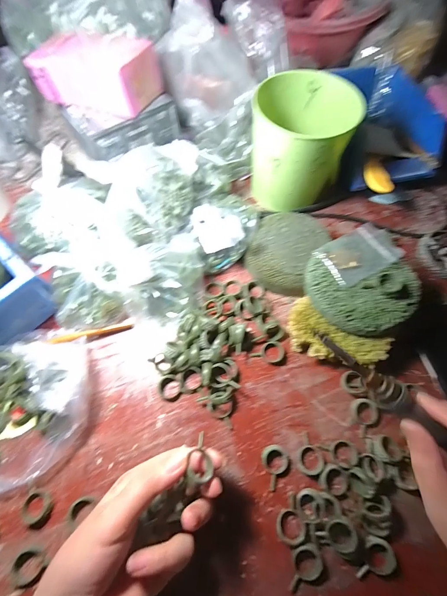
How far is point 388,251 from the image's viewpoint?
0.26 meters

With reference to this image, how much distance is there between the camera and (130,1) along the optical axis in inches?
13.10

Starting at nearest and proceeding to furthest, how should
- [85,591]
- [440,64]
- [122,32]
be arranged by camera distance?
[85,591]
[122,32]
[440,64]

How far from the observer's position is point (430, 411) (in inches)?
7.60

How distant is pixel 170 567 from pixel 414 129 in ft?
1.80

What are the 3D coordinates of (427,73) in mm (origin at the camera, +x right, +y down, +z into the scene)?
(330, -362, 431)

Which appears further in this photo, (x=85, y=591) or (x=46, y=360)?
(x=46, y=360)

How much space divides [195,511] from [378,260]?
0.27 metres

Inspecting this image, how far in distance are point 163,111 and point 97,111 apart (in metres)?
0.08

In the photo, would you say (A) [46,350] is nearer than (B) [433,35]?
Yes

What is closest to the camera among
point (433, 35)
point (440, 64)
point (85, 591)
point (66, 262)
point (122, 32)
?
point (85, 591)

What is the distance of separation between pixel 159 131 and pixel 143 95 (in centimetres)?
4.1

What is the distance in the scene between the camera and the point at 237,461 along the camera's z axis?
25.2cm

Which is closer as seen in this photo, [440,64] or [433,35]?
[433,35]

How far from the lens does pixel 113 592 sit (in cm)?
17.1

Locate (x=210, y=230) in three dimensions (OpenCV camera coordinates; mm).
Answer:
(-15, -79, 313)

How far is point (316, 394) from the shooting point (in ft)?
0.91

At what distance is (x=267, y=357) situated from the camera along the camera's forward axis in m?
0.29

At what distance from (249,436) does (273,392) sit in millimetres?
49

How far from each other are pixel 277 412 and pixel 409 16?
22.07 inches

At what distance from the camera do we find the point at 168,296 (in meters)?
0.29

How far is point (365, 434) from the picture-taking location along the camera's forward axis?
260 mm

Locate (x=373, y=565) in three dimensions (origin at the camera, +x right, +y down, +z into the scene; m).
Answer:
(0.122, 0.218, 0.217)
